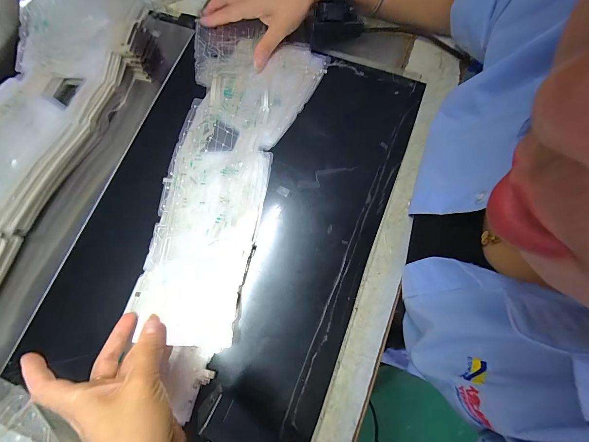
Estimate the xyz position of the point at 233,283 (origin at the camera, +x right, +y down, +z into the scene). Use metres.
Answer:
(-0.064, 0.065, 0.290)

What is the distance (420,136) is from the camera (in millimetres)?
341

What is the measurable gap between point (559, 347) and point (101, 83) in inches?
17.96

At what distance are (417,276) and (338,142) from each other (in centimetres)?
18.0

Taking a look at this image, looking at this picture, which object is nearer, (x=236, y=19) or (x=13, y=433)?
(x=13, y=433)

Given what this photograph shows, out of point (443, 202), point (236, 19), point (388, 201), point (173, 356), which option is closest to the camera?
point (443, 202)

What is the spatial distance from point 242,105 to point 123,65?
15.4cm

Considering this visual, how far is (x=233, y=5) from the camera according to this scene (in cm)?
35.6

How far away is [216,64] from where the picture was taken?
0.366 meters

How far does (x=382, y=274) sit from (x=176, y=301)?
0.216m

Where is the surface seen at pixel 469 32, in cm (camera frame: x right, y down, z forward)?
(18.8, -20.2, 29.6)

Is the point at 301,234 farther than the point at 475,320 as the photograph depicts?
Yes

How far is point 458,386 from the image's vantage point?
197mm

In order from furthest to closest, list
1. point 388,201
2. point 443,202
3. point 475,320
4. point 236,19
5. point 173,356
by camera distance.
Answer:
point 236,19, point 388,201, point 173,356, point 443,202, point 475,320

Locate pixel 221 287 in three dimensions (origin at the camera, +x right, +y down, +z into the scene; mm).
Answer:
(-76, 69, 287)

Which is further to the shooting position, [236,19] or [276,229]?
[236,19]

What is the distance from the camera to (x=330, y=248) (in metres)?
0.302

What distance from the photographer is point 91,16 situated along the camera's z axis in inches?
13.70

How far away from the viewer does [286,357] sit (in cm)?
27.9

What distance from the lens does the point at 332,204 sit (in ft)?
1.040

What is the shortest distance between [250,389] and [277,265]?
124mm

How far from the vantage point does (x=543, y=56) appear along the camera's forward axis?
0.597ft

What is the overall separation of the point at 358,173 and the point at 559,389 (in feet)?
0.784
